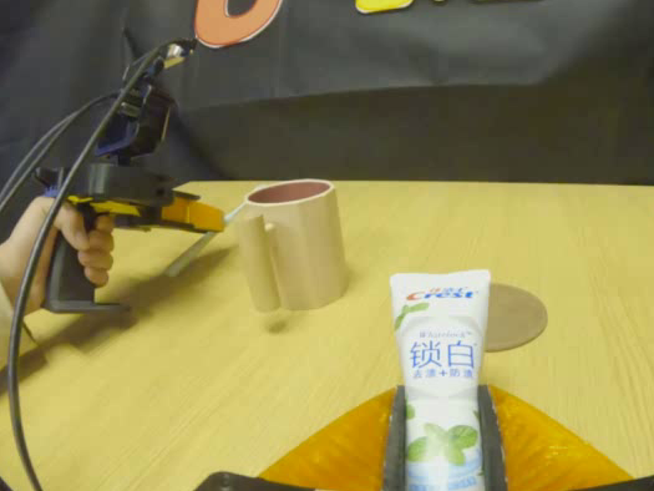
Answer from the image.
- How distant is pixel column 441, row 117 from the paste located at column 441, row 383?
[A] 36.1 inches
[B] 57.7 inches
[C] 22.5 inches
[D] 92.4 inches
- [C] 22.5 inches
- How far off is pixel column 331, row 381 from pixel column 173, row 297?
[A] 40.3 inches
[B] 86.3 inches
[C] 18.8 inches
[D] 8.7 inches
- [D] 8.7 inches
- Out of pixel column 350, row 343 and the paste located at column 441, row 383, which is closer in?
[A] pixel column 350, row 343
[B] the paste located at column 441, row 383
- [B] the paste located at column 441, row 383
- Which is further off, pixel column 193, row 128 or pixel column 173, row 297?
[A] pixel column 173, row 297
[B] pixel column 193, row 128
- [B] pixel column 193, row 128
